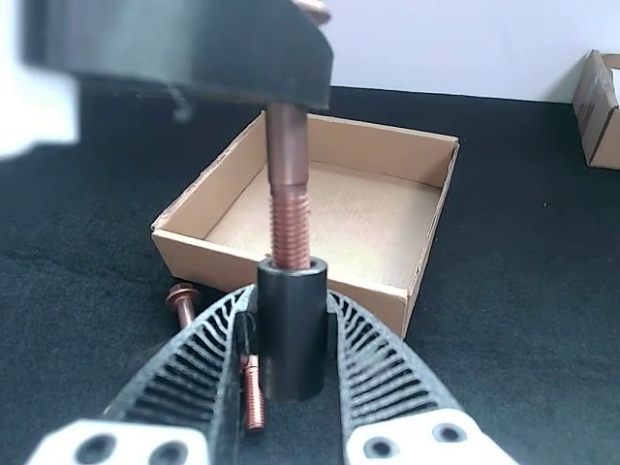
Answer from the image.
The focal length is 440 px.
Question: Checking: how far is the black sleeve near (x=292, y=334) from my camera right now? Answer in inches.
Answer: approx. 4.5 in

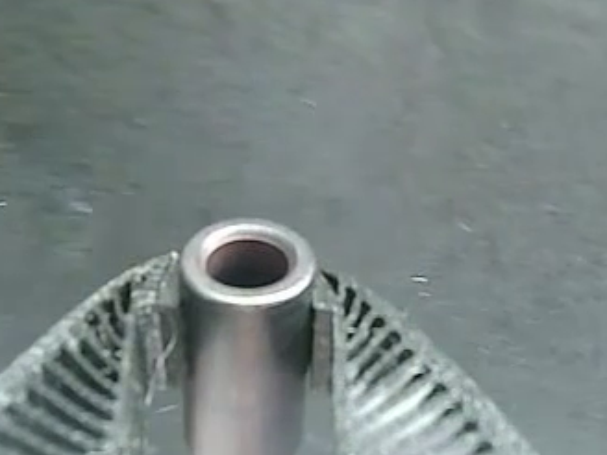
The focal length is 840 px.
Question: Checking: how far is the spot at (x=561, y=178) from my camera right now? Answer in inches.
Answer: approx. 10.0 in

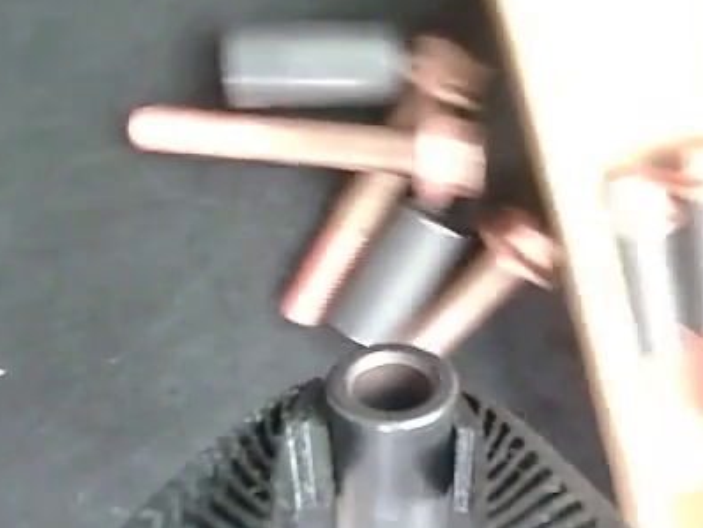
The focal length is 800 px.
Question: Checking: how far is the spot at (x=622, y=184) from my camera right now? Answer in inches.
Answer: approx. 7.4 in

